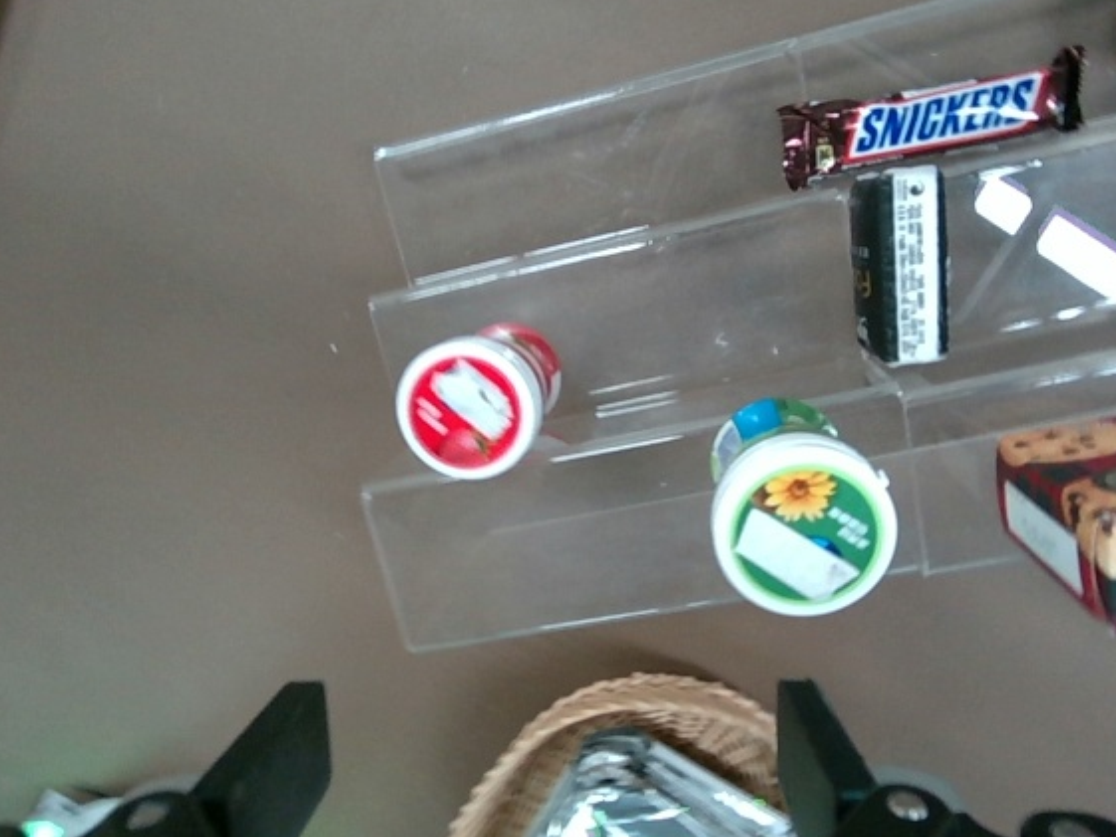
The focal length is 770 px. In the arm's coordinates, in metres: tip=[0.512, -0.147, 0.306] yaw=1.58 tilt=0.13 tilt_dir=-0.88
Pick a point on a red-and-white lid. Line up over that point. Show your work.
Red-and-white lid: pixel (472, 406)
Where the gripper would land: (641, 408)
Error right in the image ~ -0.056 m
Error up in the image ~ 0.030 m
Image right, in the arm's axes = (cos(yaw), sin(yaw)) = (cos(1.58), sin(1.58)) = (-0.009, 1.000)
Image up, in the arm's axes = (-sin(yaw), cos(yaw)) = (-1.000, -0.009)
Move = error right * image right + error up * image up = -0.056 * (-0.009, 1.000) + 0.030 * (-1.000, -0.009) = (-0.029, -0.056) m
Goal = tip + move = (0.512, -0.147) + (-0.029, -0.056) = (0.483, -0.203) m
Length of the move = sqrt((-0.029)**2 + (-0.056)**2) = 0.063 m
Lined up already (within 0.02 m)? 0.063 >= 0.02, so no
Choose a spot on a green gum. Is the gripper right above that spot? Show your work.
Green gum: pixel (804, 515)
Where the gripper would land: (641, 408)
Error right in the image ~ 0.061 m
Error up in the image ~ 0.008 m (measured in the arm's xy plane; from this camera angle, the point appears below the landing spot)
Image right, in the arm's axes = (cos(yaw), sin(yaw)) = (cos(1.58), sin(1.58)) = (-0.009, 1.000)
Image up, in the arm's axes = (-sin(yaw), cos(yaw)) = (-1.000, -0.009)
Move = error right * image right + error up * image up = 0.061 * (-0.009, 1.000) + 0.008 * (-1.000, -0.009) = (-0.009, 0.061) m
Goal = tip + move = (0.512, -0.147) + (-0.009, 0.061) = (0.503, -0.086) m
Length of the move = sqrt((-0.009)**2 + 0.061**2) = 0.062 m
Lined up (within 0.02 m)? 0.062 >= 0.02, so no
